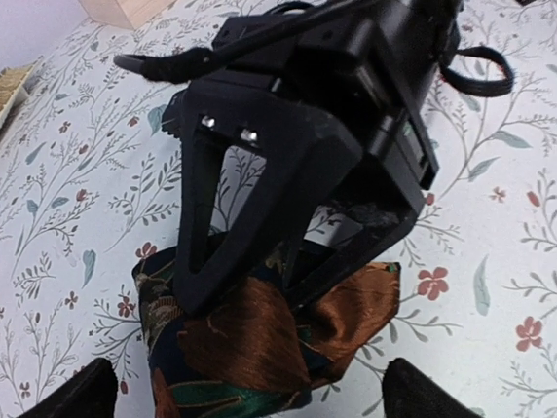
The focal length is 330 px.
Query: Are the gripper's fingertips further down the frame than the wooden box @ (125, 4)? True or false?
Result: true
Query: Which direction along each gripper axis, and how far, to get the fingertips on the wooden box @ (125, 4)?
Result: left: 6.0 inches, up: 6.8 inches, forward: 13.6 inches
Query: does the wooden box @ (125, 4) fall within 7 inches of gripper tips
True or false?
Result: false
